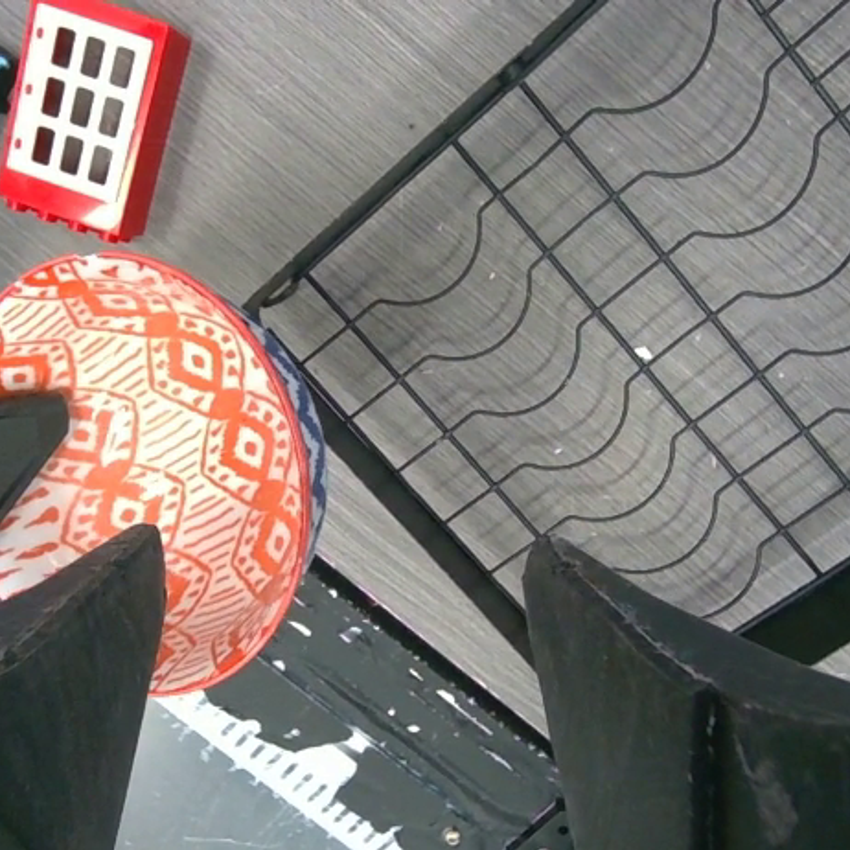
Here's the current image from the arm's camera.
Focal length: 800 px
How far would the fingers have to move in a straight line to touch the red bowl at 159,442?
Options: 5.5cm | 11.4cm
11.4cm

